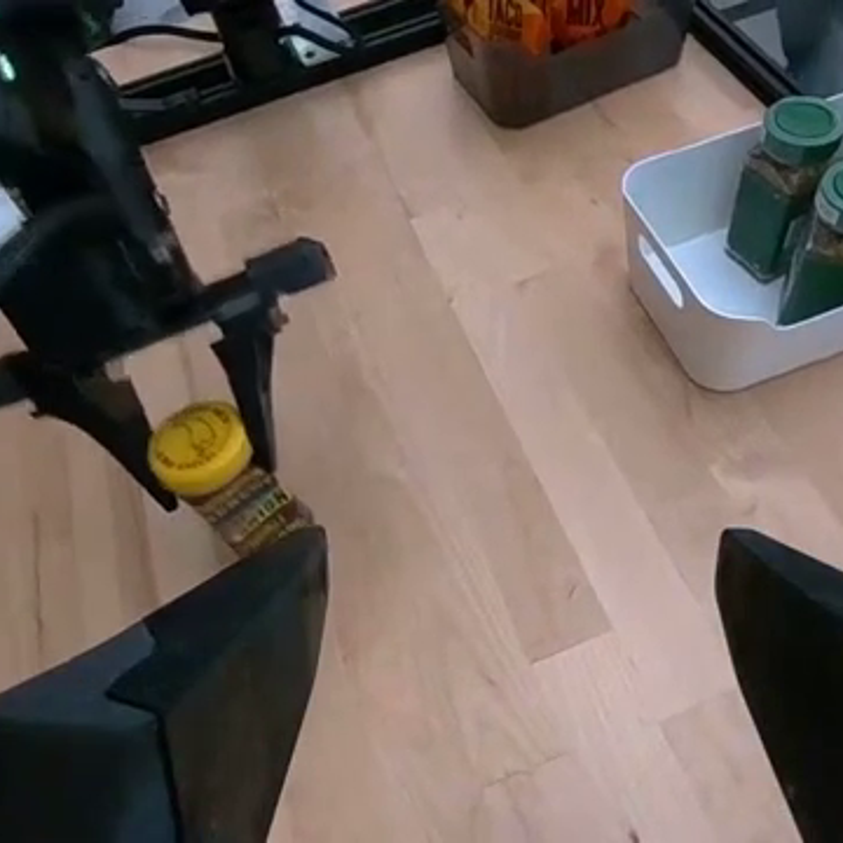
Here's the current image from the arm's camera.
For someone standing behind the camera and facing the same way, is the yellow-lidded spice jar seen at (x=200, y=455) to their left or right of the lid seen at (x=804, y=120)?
left

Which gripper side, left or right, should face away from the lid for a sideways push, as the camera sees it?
left

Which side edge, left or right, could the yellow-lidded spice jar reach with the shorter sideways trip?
left

